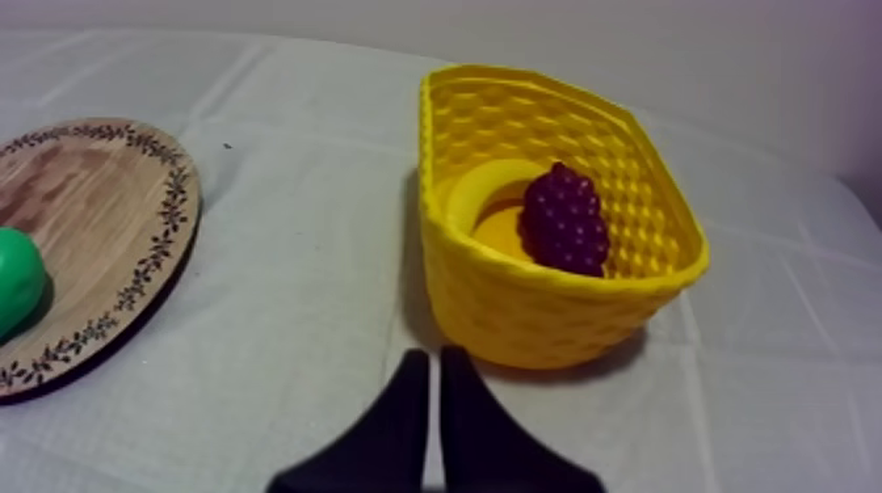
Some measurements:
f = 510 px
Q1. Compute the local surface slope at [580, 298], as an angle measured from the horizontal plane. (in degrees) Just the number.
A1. 83

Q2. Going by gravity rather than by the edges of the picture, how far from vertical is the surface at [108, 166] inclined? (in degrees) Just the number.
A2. 85

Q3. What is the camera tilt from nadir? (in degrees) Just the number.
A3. 45

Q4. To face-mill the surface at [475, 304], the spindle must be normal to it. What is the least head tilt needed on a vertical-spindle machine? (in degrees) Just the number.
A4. 83

